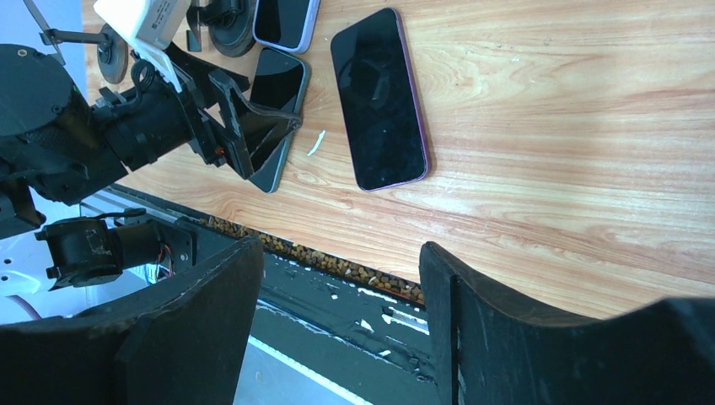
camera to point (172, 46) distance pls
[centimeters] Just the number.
32.1
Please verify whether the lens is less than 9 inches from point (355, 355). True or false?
False.
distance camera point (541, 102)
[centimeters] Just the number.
24.8
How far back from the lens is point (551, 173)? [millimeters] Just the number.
250
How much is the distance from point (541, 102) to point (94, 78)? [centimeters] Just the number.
72.0
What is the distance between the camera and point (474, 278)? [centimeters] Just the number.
9.8
